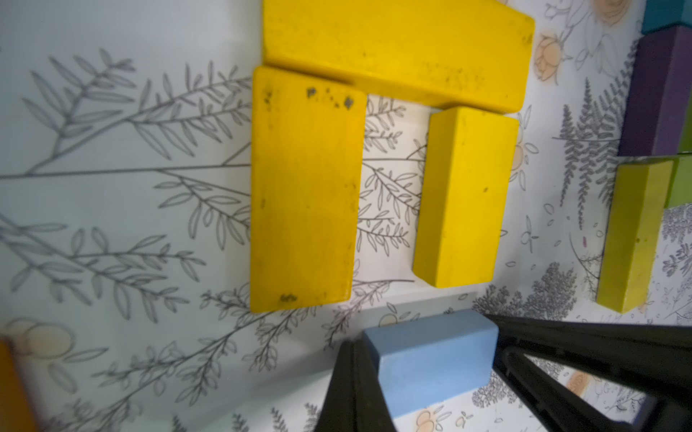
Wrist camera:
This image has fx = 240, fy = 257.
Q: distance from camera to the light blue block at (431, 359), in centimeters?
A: Depth: 9.2 cm.
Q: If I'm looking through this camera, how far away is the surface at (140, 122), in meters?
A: 0.061 m.
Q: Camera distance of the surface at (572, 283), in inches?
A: Looks like 6.0 in.
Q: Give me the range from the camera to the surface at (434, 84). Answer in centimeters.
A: The surface at (434, 84) sits about 7.3 cm away.
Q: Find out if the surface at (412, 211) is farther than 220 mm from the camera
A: no
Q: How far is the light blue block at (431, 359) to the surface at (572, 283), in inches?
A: Roughly 5.0 in.
